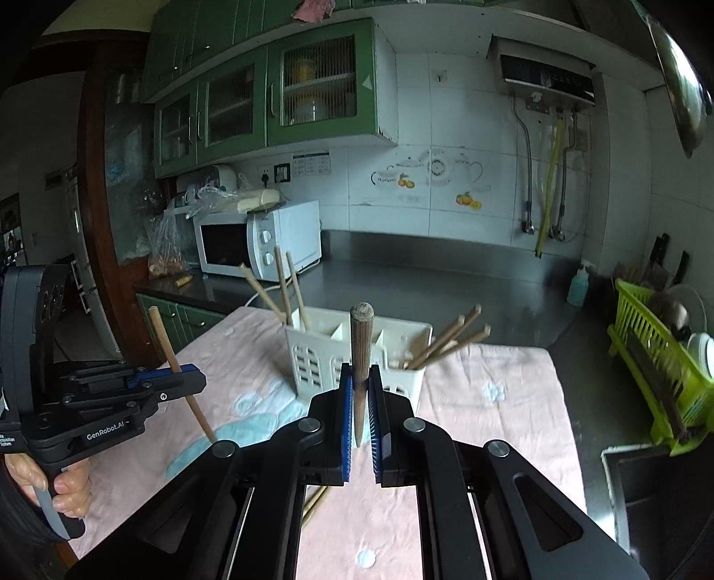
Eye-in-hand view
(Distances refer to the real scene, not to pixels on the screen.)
Question: Give an estimate of the distance between the spot at pixel (461, 307) and the spot at pixel (148, 397). No need to be exact.
Answer: 759 mm.

Question: Give an estimate of the distance between the spot at pixel (453, 310) and the spot at pixel (422, 264). No need to be exact.
Answer: 387 mm.

Question: Give an estimate of the distance between the spot at pixel (515, 190) and the spot at pixel (516, 445). No need to be exact.
Answer: 900 mm.

Question: Estimate how far from the lens the spot at pixel (515, 190) is. No need to be exact.
Answer: 842 mm.

